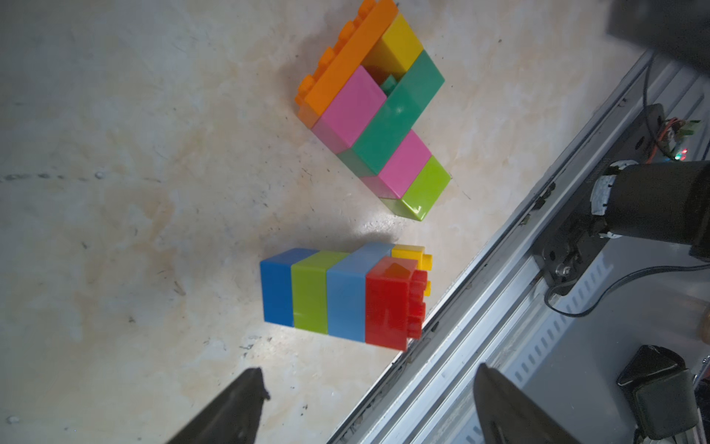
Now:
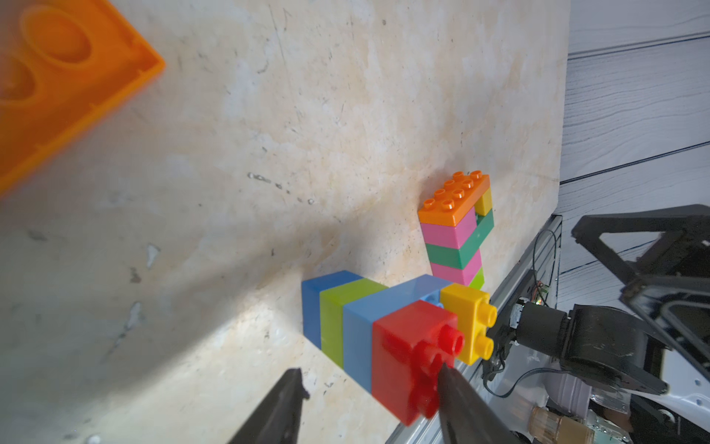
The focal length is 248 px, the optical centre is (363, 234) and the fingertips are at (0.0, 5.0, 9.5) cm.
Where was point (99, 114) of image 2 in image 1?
out of view
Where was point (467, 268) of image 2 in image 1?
[389, 171]
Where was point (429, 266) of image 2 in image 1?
[359, 182]
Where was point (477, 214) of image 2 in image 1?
[382, 74]
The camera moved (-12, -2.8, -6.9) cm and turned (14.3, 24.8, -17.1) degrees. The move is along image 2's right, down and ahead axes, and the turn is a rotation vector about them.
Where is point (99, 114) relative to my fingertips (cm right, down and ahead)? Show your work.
Match in image 1: out of view, so can't triangulate
Depth by eye: about 6.9 cm
Right of the camera: about -7.4 cm
Down from the camera: about -3.2 cm
Offset = (right, down, depth) - fingertips = (-7.4, -3.2, 6.9) - (0.0, 5.0, 9.5) = (-7.4, -8.2, -2.6) cm
Between the fingers? no
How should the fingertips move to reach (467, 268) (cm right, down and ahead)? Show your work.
Match in image 1: (389, 171)
Lens distortion: small
Without the rotation = (389, 171) rotated by (-14.3, -24.8, 17.1) degrees = (289, 227)
Shift in x = 289 - 467 = -178 px
Pixels from centre = 289 - 363 = -74 px
Depth = (focal length * move right - pixels from centre * move ahead) / shift = (248 * (-12) - (-74) * (-6.9)) / (-178) = (-2976 - 510.6) / (-178) = -3486.6 / (-178) = 19.6 cm
Right of the camera: about 8.2 cm
Down from the camera: about 2.5 cm
Offset = (right, down, depth) - fingertips = (8.2, 2.5, 19.6) - (0.0, 5.0, 9.5) = (8.2, -2.5, 10.1) cm
Between the fingers? no
